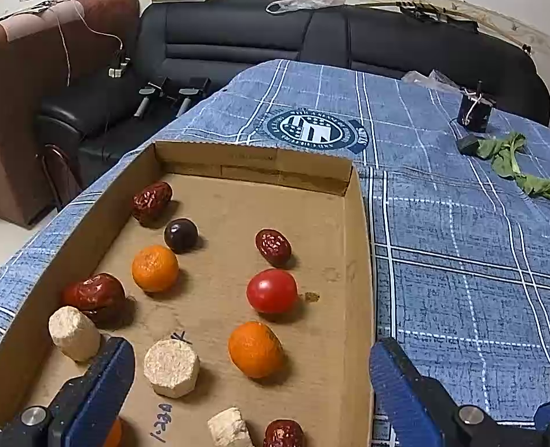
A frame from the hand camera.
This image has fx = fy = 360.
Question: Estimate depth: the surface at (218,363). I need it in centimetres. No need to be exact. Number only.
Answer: 20

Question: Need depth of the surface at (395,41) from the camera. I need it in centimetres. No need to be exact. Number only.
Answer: 119

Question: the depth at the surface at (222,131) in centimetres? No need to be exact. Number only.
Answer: 43

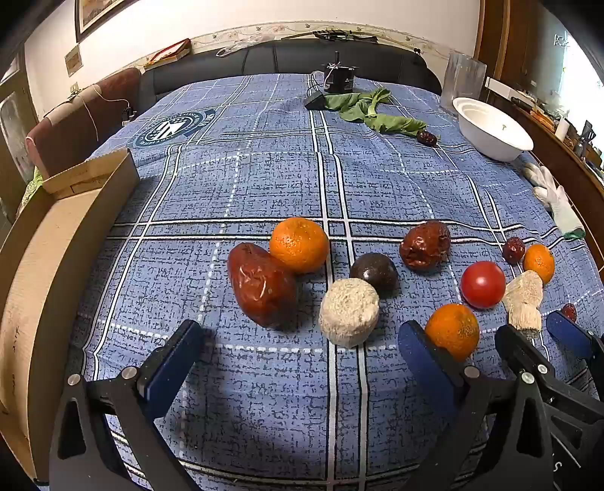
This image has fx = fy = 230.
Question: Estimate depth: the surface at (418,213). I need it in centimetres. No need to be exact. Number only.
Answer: 16

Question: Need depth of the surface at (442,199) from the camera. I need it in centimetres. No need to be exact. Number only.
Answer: 18

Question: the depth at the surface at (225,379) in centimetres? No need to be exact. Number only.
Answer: 10

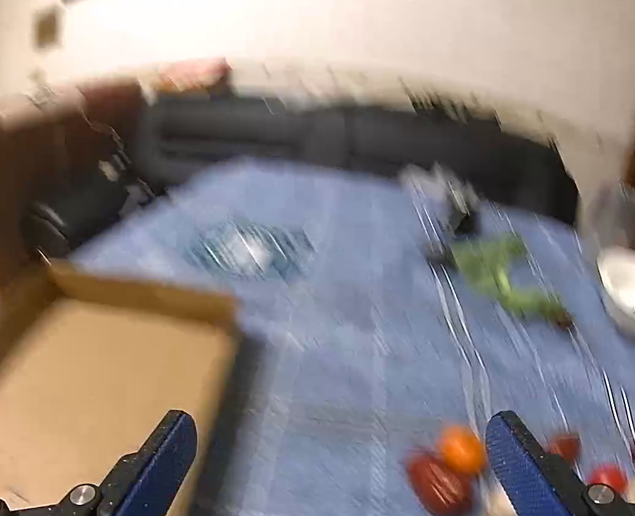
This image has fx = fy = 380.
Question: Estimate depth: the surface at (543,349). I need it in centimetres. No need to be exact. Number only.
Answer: 31

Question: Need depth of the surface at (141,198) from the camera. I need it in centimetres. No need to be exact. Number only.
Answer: 134

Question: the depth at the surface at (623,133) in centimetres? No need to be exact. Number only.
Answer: 120

